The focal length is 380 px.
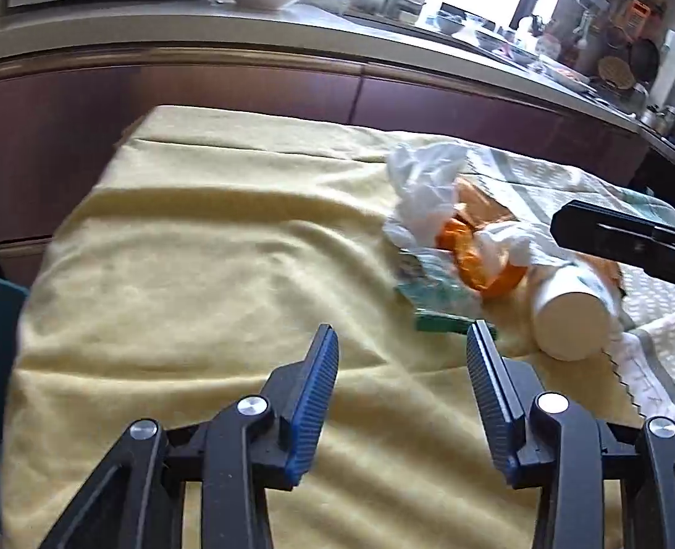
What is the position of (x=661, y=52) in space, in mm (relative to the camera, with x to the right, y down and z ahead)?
(1706, -1181, 1208)

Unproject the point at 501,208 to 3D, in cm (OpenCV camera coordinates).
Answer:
(16.2, -6.4, 34.7)

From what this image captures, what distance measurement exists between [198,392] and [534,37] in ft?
5.82

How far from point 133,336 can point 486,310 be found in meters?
0.21

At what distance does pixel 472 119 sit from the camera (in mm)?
769

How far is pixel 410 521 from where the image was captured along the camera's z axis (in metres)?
0.13

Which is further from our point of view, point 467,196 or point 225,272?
point 467,196

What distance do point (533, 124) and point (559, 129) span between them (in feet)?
0.48

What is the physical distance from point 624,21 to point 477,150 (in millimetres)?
1904

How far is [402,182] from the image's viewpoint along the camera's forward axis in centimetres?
28.2

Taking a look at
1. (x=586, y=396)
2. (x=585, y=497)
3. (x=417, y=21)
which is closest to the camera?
(x=585, y=497)

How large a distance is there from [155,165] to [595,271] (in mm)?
347

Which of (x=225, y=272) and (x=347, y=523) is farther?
(x=225, y=272)

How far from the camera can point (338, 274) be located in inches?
9.37

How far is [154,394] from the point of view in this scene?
0.489 feet

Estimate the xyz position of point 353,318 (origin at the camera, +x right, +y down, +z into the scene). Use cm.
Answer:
(0.9, 2.4, 21.2)

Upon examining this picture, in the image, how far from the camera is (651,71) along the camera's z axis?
4.215ft

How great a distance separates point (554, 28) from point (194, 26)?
160.5 centimetres

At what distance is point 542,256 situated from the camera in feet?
0.78

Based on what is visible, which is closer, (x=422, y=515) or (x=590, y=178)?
(x=422, y=515)

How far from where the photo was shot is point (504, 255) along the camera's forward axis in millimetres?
243

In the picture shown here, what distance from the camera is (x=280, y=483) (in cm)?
7.3

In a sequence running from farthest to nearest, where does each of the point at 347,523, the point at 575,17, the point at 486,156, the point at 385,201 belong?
the point at 575,17 > the point at 486,156 > the point at 385,201 > the point at 347,523
